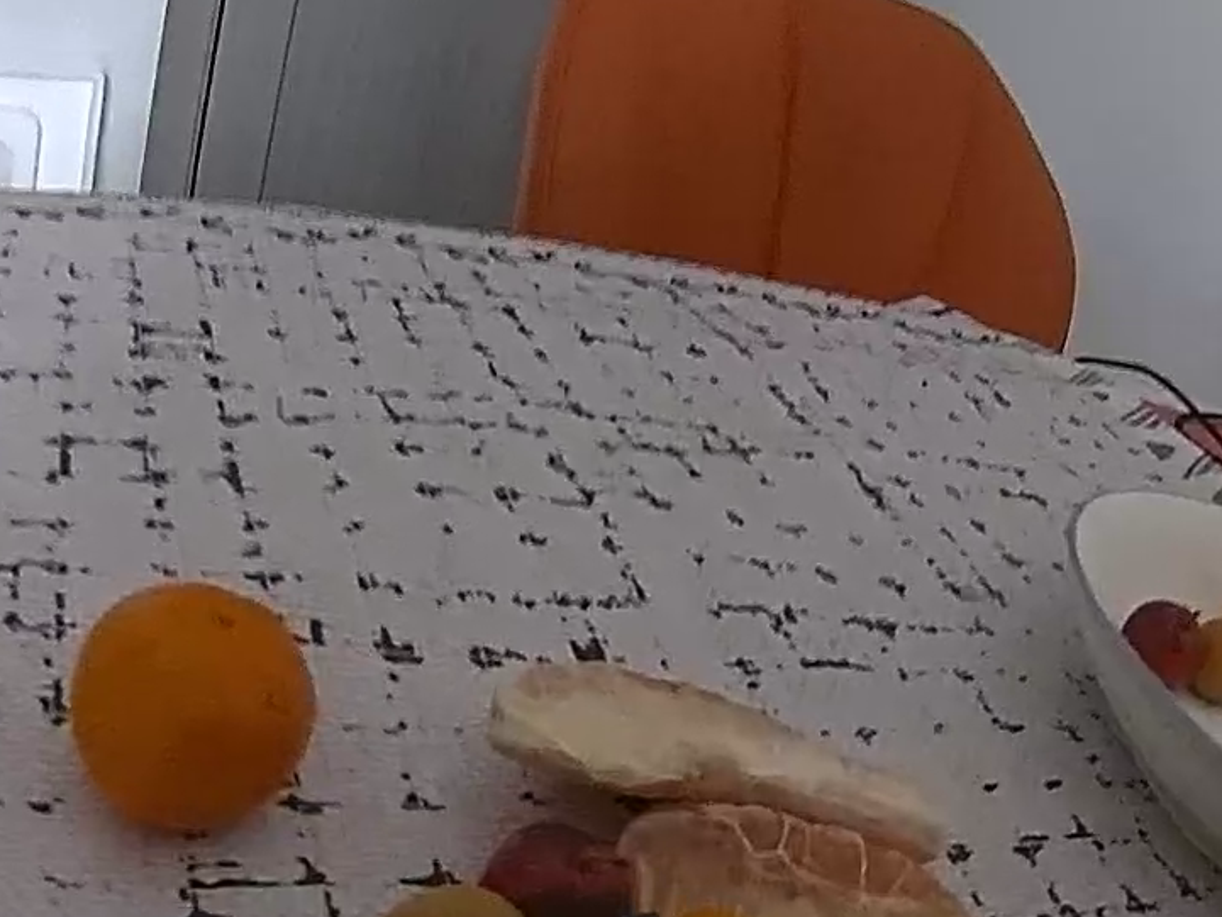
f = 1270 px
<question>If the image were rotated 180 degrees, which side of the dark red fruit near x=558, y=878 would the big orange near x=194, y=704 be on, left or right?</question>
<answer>Right</answer>
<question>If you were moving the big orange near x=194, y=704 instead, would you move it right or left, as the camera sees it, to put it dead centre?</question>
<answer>Right</answer>
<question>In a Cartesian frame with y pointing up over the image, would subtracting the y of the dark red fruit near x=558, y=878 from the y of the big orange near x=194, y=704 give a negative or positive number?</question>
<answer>Positive</answer>
